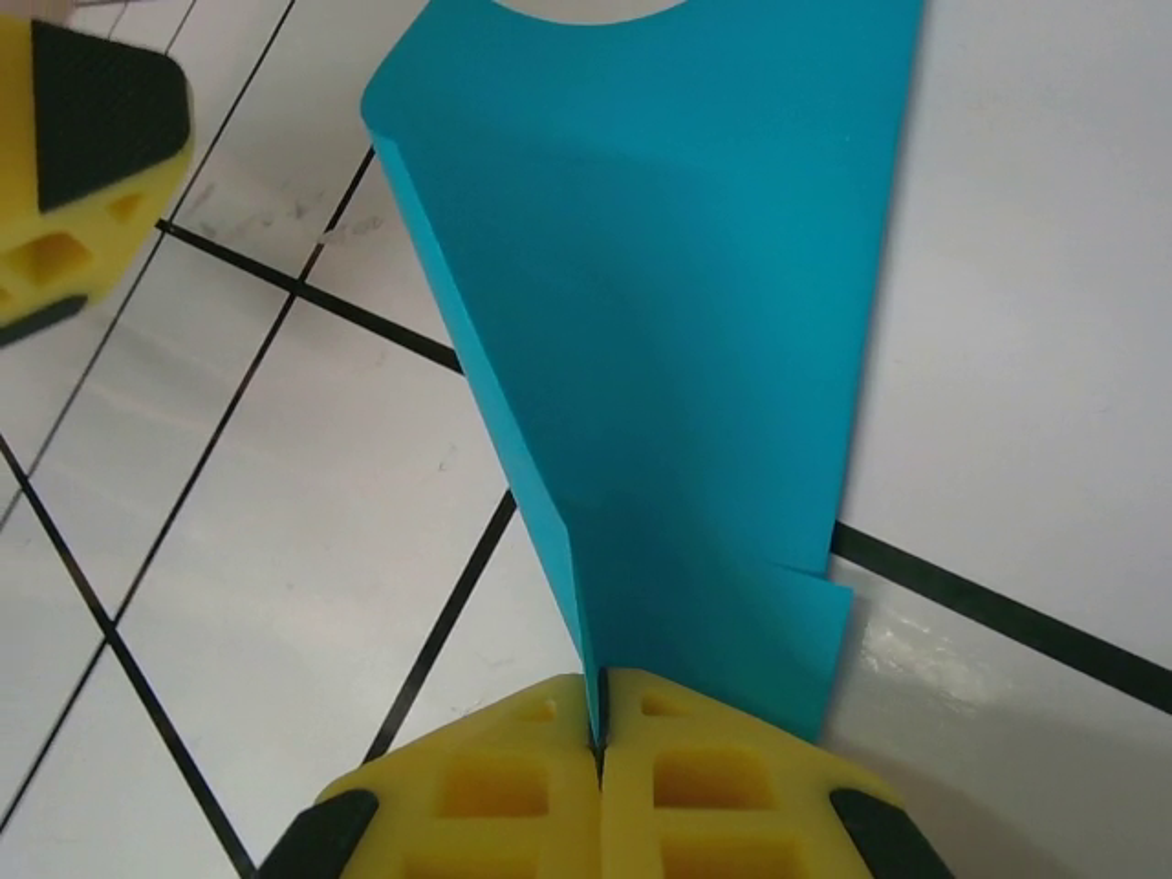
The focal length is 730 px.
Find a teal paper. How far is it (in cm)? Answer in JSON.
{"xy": [645, 202], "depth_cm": 12.3}
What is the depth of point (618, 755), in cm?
6.8
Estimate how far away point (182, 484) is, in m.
0.188
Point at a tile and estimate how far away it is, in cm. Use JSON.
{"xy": [343, 502], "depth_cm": 14.9}
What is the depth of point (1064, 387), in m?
0.084
